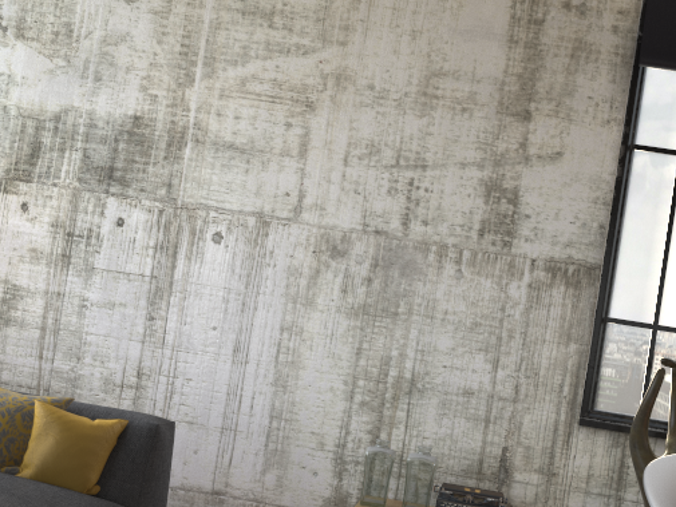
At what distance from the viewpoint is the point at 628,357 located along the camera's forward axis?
687cm

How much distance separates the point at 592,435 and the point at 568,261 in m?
1.02

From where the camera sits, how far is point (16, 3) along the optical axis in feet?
24.3

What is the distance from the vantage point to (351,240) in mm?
7030

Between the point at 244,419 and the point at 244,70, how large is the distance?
2086 millimetres

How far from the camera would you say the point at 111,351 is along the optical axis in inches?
282

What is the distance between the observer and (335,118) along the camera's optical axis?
7.10 meters

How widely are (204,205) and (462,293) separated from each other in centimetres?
163

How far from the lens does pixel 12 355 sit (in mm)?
7239

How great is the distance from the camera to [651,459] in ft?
20.3

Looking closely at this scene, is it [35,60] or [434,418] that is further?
[35,60]

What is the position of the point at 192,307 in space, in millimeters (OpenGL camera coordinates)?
(-866, -321, -7120)

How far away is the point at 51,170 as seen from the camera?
287 inches

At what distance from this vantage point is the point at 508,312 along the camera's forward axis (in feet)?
22.6

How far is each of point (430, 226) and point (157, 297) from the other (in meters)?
1.68

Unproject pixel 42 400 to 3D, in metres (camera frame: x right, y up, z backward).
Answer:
(-1.12, -0.56, -4.57)

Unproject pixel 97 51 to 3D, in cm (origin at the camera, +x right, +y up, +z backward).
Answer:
(-146, 122, -732)

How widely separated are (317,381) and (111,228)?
5.10 feet

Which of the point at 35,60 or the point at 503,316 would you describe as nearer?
the point at 503,316

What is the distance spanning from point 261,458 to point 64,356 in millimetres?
1337
